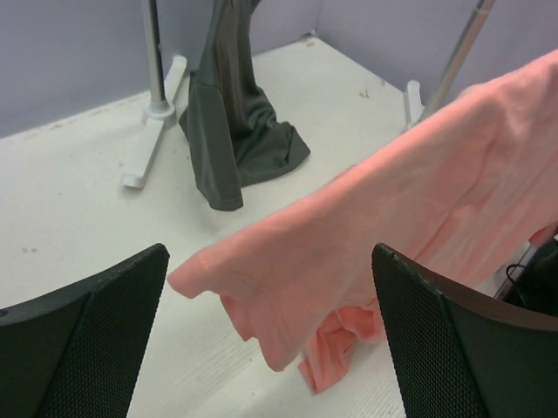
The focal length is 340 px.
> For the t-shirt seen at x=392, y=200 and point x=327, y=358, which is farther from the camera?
point x=327, y=358
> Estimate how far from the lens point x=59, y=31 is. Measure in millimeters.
about 547 mm
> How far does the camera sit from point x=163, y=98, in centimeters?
about 59.9 cm
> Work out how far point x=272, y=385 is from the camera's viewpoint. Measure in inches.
about 15.3 in
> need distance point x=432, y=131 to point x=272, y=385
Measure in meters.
about 0.348 m
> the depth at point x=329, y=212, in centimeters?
about 15.2 cm
